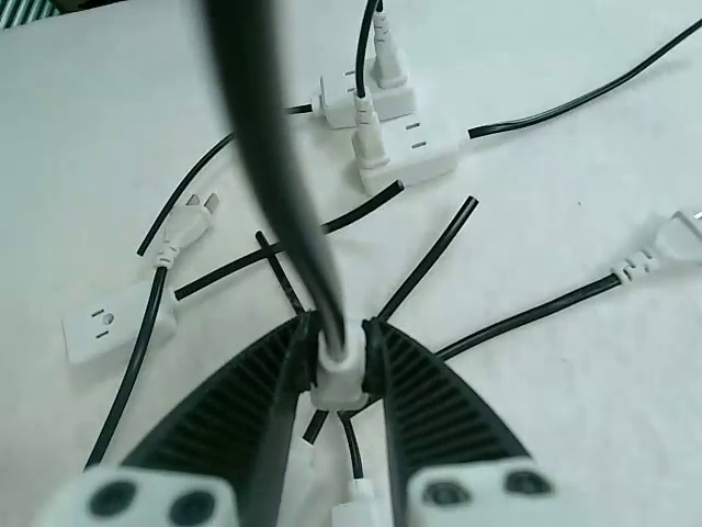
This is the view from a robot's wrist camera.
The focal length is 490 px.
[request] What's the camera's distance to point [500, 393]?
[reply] I'd say 20.3 cm.
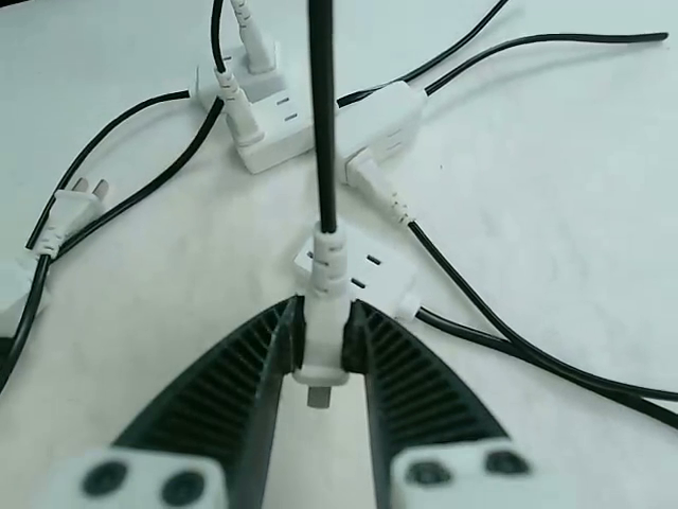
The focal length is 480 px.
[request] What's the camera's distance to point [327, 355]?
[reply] I'd say 13.3 cm.
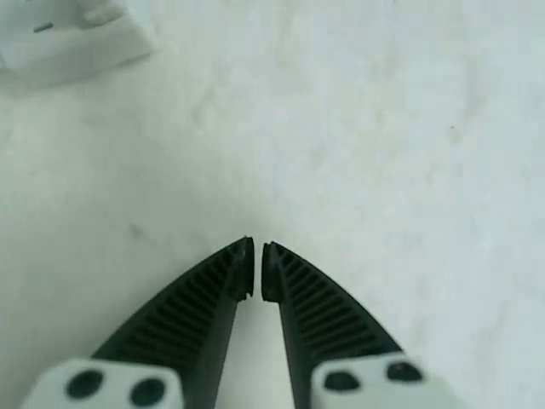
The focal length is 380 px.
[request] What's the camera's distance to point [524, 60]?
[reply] I'd say 13.9 cm.
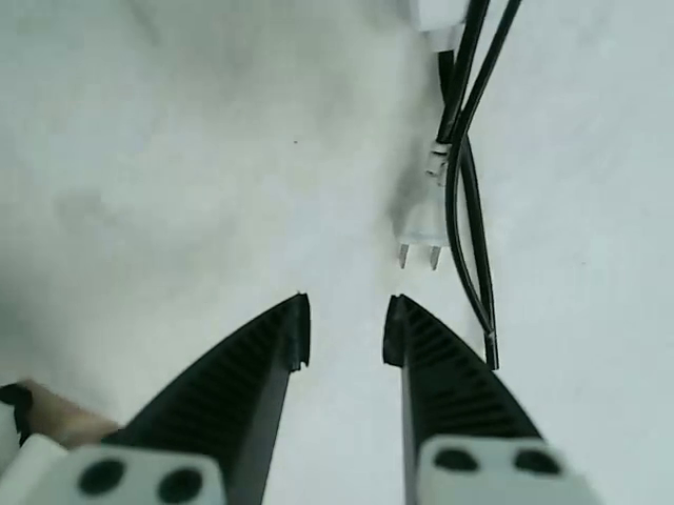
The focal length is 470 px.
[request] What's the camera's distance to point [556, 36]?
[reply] I'd say 15.9 cm.
